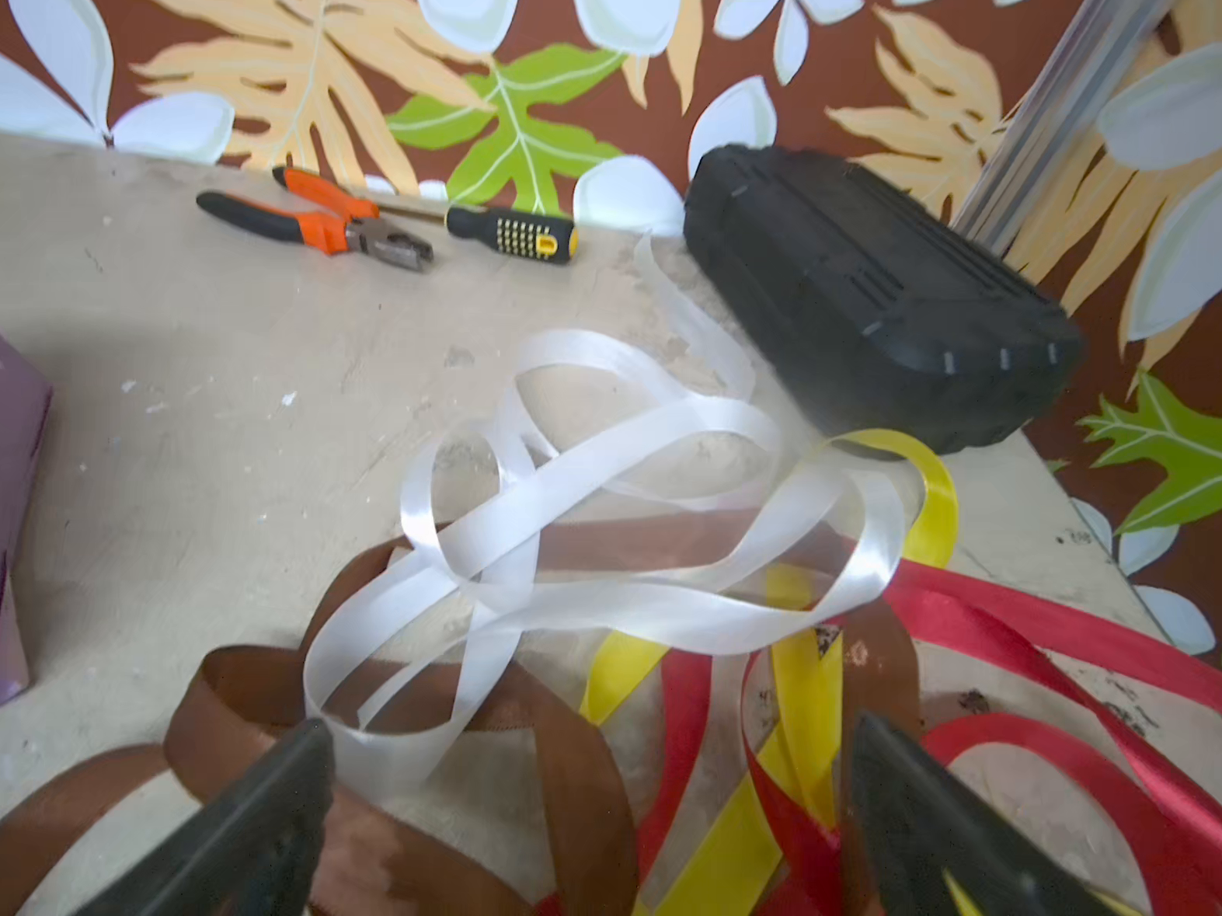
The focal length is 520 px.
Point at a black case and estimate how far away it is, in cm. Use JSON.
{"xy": [906, 335], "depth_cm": 24.2}
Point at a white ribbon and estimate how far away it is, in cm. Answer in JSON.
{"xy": [667, 607], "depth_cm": 19.5}
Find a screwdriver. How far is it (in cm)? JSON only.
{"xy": [523, 234], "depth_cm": 35.3}
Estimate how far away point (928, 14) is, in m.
0.36
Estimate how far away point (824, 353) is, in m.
0.27
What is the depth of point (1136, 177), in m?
0.34
